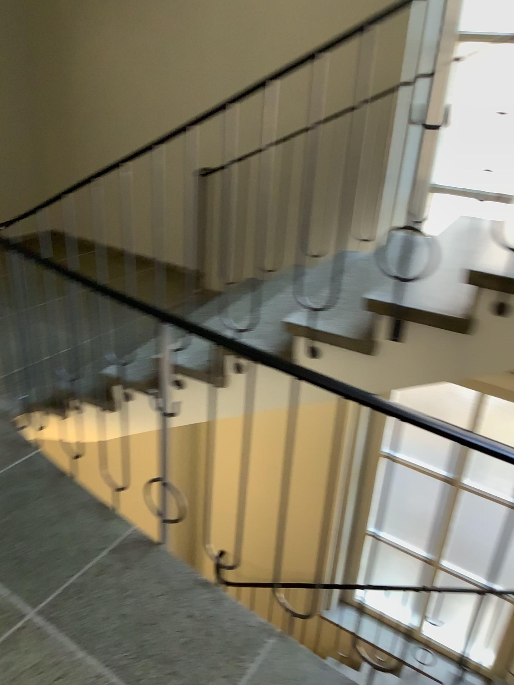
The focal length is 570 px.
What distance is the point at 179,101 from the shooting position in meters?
4.35

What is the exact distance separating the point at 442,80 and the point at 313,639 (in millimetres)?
2985

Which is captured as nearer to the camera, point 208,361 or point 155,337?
point 208,361

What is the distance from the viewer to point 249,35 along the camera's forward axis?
388 centimetres

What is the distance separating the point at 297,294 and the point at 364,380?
0.80 meters

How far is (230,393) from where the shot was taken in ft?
7.91

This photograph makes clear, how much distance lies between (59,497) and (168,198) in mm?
3020

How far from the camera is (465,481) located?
169 inches

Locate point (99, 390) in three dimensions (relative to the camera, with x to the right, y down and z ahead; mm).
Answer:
(-728, 258, 2641)

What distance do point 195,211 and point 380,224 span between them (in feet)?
5.18

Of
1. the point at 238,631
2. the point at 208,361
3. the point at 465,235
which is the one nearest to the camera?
the point at 238,631

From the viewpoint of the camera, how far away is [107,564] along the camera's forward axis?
6.45 feet

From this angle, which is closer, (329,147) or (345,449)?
(329,147)

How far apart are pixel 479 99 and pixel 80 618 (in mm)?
3388

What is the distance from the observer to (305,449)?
4.55 m

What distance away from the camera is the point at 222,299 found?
341 centimetres

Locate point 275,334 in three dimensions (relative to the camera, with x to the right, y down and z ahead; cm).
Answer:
(8, 0, 237)

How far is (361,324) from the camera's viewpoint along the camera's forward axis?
2107 millimetres

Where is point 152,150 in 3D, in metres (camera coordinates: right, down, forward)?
(-0.84, -1.50, 4.62)

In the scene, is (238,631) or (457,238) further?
(457,238)

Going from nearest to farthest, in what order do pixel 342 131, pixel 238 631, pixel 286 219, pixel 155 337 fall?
1. pixel 238 631
2. pixel 155 337
3. pixel 342 131
4. pixel 286 219

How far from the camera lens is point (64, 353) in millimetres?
3340

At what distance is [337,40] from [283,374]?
2411 mm
